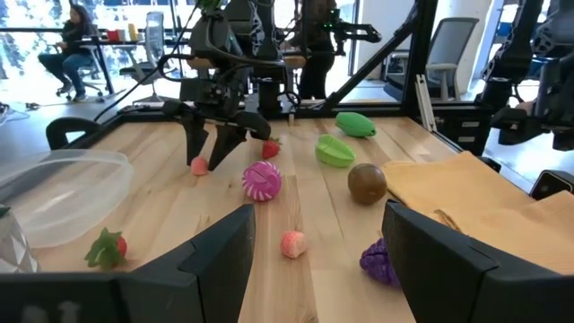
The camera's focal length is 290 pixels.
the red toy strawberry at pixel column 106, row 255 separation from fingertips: 27.3 cm
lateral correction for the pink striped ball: left
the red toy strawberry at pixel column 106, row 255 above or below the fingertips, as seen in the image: below
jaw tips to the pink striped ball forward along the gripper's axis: 26.7 cm
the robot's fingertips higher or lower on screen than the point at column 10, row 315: higher
